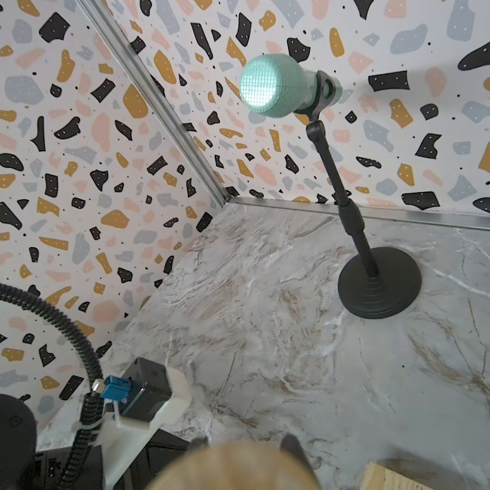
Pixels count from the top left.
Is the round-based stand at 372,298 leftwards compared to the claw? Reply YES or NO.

NO

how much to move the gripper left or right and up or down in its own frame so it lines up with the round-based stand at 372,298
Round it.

Go 18 cm right and 16 cm down.

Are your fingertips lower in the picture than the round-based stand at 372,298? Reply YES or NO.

YES.

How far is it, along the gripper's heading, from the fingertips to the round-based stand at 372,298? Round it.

Still 34 cm.

